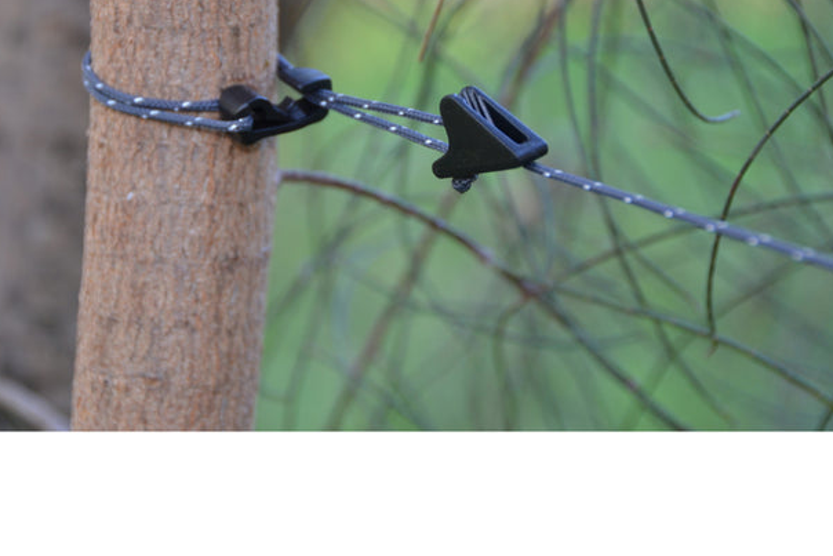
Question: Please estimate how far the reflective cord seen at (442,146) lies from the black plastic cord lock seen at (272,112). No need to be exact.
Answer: Approximately 0.06 meters

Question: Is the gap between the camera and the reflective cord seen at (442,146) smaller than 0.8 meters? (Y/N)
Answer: Y

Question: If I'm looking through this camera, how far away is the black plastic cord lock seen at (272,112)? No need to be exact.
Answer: Approximately 0.40 meters

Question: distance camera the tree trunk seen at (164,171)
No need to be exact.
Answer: Approximately 0.40 meters

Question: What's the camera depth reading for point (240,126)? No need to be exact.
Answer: Approximately 0.39 meters

